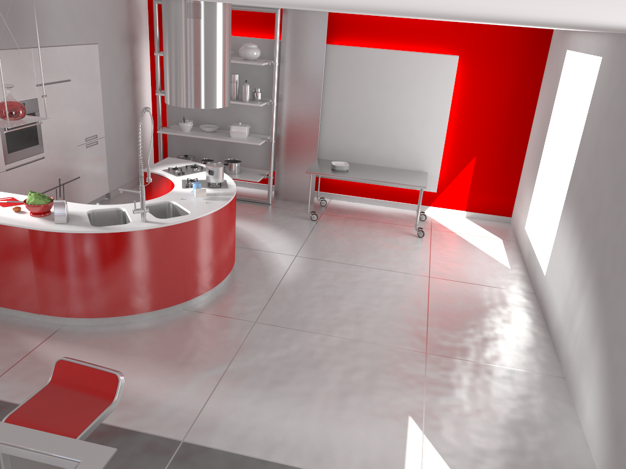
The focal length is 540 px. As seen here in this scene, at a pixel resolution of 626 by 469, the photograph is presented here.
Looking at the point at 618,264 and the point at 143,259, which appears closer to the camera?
the point at 618,264

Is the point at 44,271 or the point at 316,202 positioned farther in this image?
the point at 316,202

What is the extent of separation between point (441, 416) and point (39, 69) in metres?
5.27

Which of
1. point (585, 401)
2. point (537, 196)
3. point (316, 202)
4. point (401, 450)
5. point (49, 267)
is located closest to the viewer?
point (401, 450)

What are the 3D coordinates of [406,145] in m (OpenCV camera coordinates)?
(1.27, -1.21, 7.36)

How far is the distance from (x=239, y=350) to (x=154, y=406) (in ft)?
2.85

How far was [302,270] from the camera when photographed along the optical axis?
584 centimetres

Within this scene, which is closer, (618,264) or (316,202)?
(618,264)

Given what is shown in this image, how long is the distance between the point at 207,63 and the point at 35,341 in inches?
111

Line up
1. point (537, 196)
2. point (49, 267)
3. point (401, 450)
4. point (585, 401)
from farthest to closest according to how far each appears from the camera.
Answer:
point (537, 196)
point (49, 267)
point (585, 401)
point (401, 450)

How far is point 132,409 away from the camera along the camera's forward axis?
12.1 ft

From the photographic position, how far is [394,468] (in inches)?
132

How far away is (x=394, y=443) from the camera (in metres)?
3.56

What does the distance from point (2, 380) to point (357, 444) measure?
8.33 ft

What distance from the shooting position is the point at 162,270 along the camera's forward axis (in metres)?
4.59

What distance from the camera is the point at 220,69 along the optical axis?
5.15 m

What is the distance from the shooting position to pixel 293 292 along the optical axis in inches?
212

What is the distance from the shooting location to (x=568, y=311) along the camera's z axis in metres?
4.52

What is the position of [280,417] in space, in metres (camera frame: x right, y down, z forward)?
(-0.22, 1.25, 3.71)

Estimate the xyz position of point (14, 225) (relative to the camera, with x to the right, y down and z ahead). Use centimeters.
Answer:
(-233, -7, 423)

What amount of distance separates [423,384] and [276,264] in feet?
7.59

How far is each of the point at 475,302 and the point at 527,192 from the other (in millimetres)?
2176

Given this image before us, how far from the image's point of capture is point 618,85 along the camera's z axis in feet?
13.6
